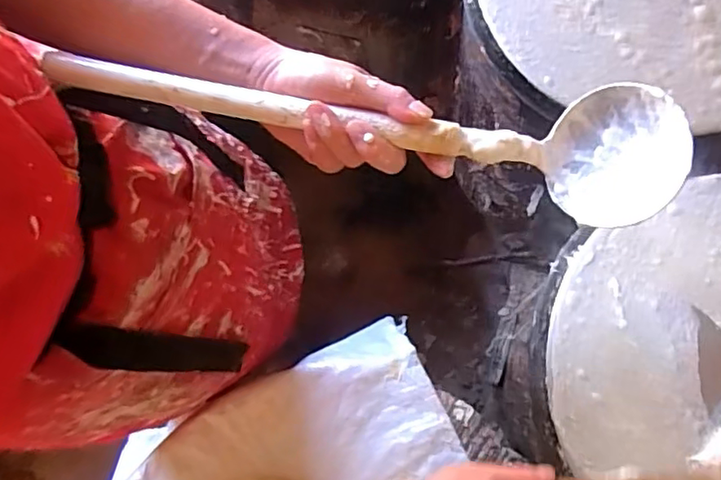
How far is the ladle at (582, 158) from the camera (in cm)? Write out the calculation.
Opposite edges: (54, 87), (688, 121)
Actual size ~ 42.0 cm
Size in pixels = sqrt((688 - 54)**2 + (121 - 87)**2) = 635 px
Focal length ~ 590 px
Distance = focal length * actual size / size in pixels = 590 * 42.0 / 635 = 39.0 cm
